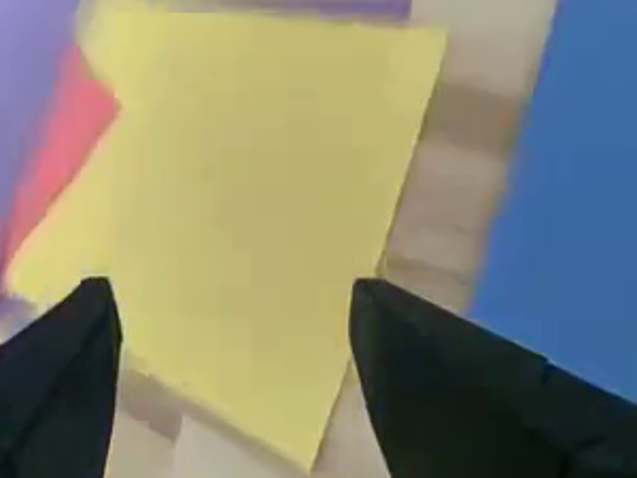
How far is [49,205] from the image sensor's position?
1.555 ft

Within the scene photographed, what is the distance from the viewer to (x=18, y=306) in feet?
1.584

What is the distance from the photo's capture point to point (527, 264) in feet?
1.072

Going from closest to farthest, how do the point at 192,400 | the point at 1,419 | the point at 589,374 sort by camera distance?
the point at 1,419 < the point at 589,374 < the point at 192,400

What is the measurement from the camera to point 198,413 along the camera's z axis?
40.1 centimetres

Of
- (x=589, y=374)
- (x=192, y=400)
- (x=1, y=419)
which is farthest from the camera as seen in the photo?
(x=192, y=400)

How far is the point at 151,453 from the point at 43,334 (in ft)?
1.192

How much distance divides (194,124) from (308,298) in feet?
0.433

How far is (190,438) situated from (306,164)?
0.566ft

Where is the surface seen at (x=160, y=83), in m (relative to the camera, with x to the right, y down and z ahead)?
(-0.103, -0.101, 0.434)

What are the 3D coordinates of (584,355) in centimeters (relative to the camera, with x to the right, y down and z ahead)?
(10.7, 4.7, 31.4)

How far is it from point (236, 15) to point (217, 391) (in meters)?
0.224

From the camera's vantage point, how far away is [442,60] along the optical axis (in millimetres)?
352

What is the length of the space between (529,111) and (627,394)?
124mm

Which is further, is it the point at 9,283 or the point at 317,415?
the point at 9,283

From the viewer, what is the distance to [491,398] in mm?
74

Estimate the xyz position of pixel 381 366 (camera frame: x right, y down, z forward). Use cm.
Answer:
(0.8, 1.7, 9.8)

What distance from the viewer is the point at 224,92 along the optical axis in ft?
1.346

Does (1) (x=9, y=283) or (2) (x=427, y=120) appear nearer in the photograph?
(2) (x=427, y=120)

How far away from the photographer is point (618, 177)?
314 millimetres

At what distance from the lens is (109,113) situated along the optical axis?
45.4 cm

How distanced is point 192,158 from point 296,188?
7.6 cm

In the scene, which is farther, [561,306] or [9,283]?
[9,283]
